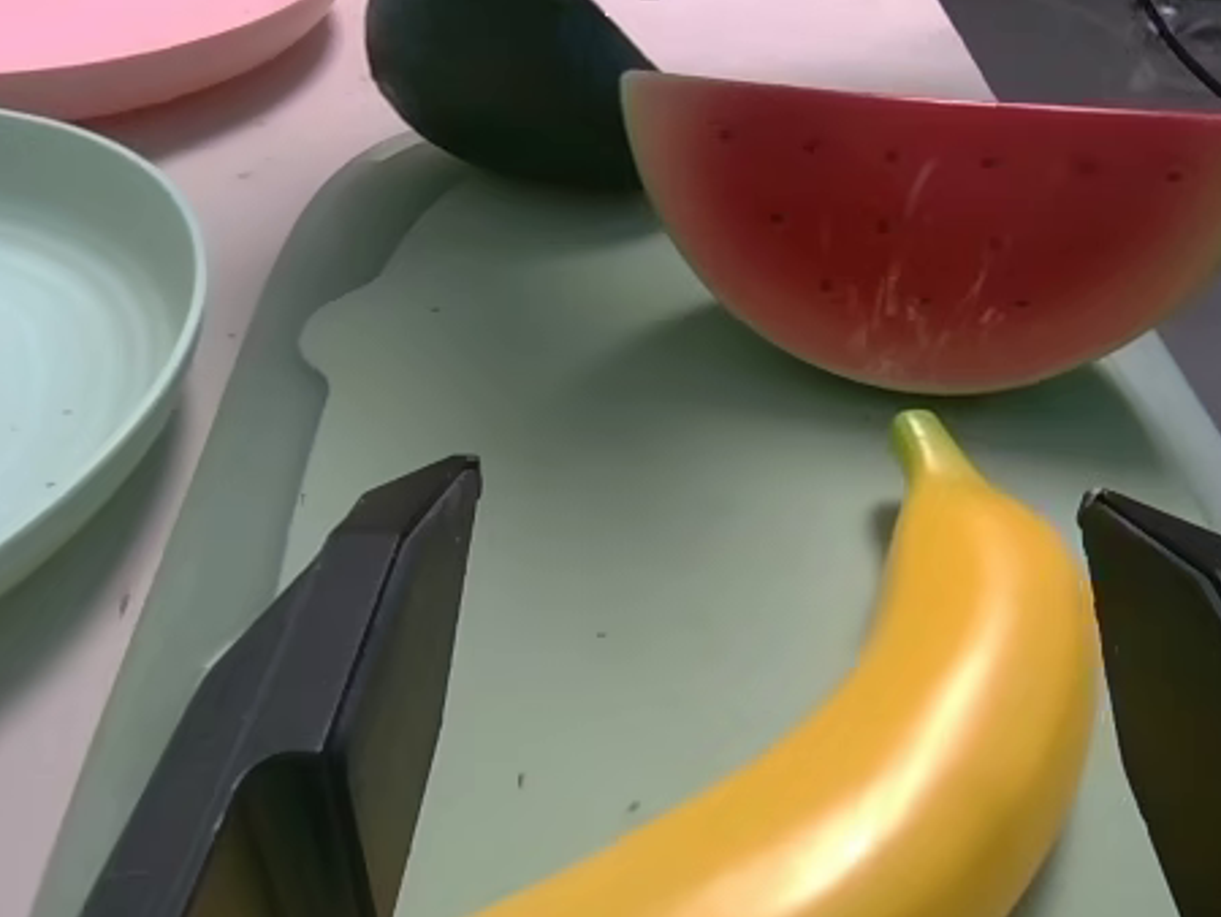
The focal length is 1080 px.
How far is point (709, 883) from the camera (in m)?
0.13
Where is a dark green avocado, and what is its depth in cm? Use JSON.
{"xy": [495, 55], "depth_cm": 27.4}
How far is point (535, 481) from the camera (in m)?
0.22
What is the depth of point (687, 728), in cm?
18.4
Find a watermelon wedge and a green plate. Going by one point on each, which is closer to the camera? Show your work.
Watermelon wedge: pixel (918, 245), depth ≈ 22.0 cm
Green plate: pixel (14, 261), depth ≈ 26.0 cm
Comparison: 22.0 < 26.0
Closer to the camera: watermelon wedge
